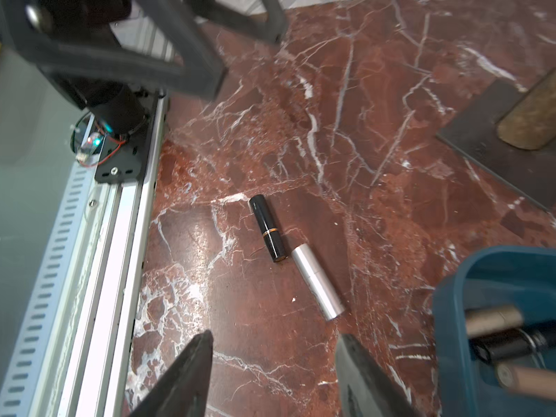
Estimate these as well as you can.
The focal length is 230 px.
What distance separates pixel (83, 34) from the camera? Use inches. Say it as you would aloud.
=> four inches
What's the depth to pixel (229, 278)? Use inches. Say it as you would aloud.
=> eleven inches
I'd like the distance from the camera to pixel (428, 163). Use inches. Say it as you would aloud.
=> twelve inches
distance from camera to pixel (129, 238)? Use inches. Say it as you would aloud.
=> twelve inches
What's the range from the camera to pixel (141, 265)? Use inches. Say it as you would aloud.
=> eleven inches
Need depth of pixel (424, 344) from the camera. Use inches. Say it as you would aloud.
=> nine inches
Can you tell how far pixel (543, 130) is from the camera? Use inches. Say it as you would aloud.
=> eleven inches
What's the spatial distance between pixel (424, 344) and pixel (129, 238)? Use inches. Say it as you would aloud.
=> fourteen inches
